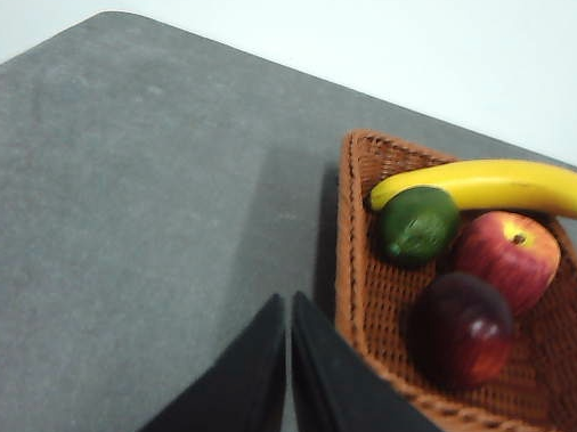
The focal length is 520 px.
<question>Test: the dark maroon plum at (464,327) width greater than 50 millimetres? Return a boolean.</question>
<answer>true</answer>
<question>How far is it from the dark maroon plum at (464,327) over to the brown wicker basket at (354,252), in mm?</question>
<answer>75 millimetres</answer>
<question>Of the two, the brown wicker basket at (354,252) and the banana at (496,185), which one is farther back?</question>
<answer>the banana</answer>
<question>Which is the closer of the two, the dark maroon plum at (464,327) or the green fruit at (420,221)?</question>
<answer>the dark maroon plum</answer>
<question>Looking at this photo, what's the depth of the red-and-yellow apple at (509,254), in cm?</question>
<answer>35.3 centimetres</answer>
